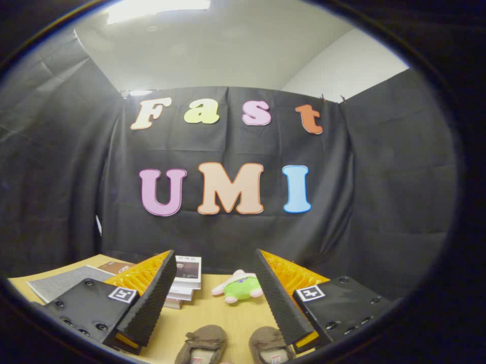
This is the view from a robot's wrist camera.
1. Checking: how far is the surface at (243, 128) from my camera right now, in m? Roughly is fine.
0.97 metres
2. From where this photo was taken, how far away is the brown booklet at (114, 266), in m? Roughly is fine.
0.46 metres
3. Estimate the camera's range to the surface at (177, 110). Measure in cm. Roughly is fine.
97 centimetres
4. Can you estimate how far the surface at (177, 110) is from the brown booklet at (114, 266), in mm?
1118 millimetres
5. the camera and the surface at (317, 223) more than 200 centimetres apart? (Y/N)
N
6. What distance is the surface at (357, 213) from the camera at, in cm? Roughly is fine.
88 centimetres
